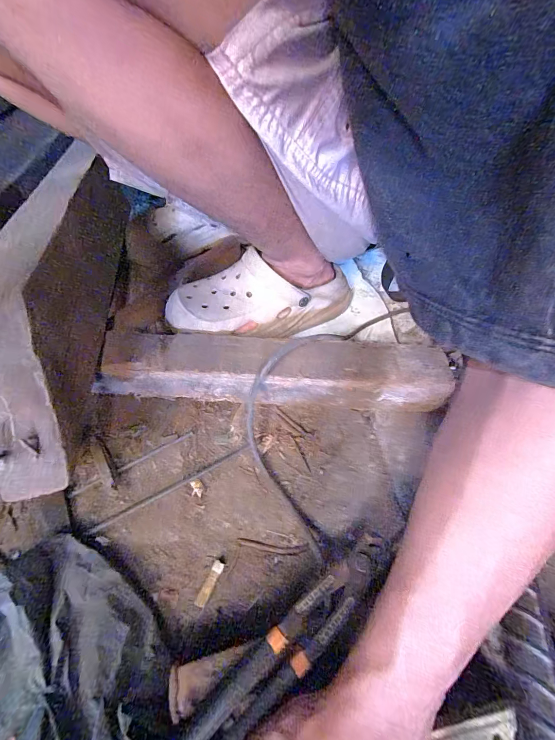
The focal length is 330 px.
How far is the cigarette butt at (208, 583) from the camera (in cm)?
29.9
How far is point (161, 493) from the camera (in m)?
0.352
